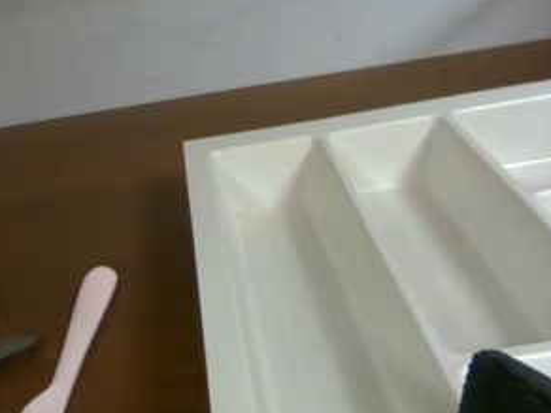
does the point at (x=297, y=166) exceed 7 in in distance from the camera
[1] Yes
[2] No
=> 1
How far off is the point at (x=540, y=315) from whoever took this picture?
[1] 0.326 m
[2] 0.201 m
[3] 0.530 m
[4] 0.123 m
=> 1
